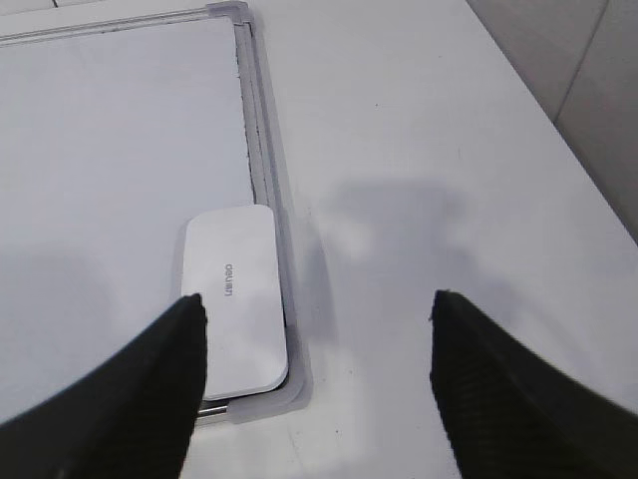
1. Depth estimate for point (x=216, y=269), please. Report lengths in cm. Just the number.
31.4
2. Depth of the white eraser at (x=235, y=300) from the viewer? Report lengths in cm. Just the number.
29.8
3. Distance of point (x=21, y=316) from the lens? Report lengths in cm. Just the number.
33.5
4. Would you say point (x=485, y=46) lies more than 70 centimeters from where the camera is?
No
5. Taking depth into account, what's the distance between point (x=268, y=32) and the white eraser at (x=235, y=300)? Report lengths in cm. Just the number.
34.9
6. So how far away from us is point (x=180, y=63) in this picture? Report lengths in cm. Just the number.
50.3
